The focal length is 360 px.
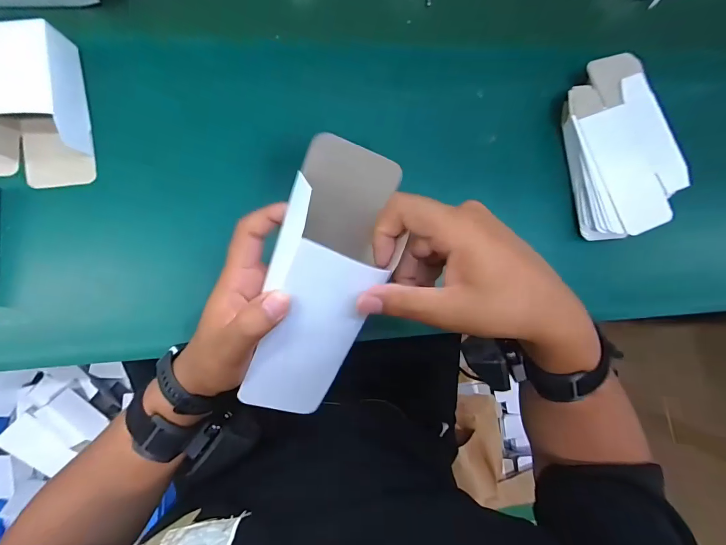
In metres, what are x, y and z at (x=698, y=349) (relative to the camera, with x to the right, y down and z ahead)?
(0.672, 0.154, 0.723)

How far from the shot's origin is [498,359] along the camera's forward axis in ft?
0.882

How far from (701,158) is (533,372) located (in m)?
0.706

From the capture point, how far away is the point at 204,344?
25.0cm

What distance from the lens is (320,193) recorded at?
0.235 metres

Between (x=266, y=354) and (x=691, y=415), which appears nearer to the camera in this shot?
(x=266, y=354)

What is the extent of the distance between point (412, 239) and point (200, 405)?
19.8 cm

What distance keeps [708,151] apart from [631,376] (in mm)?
527

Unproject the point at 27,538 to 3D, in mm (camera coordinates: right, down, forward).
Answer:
(-255, 202, 274)

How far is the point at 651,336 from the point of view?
85.4cm

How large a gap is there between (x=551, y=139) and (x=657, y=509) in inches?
15.25

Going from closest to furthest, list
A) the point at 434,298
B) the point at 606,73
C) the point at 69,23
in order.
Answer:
the point at 434,298 < the point at 69,23 < the point at 606,73

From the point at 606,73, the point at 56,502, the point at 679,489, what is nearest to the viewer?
the point at 56,502

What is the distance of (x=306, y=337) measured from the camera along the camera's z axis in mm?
249

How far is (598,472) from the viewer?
30.9 centimetres

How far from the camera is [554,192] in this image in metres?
0.462

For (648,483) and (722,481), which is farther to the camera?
(722,481)

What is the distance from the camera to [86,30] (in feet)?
1.270

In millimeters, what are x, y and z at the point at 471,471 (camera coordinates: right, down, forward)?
(283, 519, 941)

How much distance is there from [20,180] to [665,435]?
4.021ft

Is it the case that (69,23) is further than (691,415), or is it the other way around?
(691,415)

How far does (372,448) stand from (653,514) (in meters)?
0.247

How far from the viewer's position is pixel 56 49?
0.344 m
